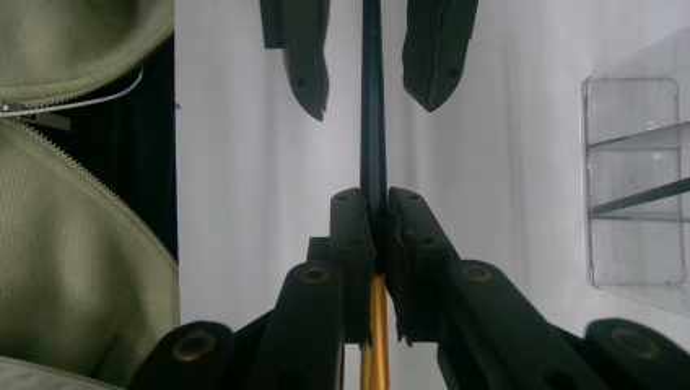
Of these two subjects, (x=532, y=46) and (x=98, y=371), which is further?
(x=98, y=371)

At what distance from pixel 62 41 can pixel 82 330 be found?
181mm

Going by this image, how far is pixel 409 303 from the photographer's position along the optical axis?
71mm

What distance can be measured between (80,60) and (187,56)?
0.244ft

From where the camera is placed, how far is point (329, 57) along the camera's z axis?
0.206 metres

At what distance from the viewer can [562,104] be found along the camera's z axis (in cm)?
21.0

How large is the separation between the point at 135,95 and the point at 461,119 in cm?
21.2

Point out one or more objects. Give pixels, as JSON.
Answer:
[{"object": "gold ferrule", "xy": [375, 333]}]

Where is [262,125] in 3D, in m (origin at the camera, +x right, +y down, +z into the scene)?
(-0.047, -0.040, 0.204)

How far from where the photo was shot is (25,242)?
0.643ft

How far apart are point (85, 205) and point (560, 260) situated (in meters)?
0.289

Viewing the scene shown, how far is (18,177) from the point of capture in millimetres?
194

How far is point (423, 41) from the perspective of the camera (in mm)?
102

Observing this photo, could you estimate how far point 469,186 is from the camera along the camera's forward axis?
207 mm

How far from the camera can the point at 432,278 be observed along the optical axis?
0.227 ft

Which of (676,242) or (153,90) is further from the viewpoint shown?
(153,90)

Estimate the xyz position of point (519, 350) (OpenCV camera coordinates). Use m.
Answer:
(0.024, 0.021, 0.047)
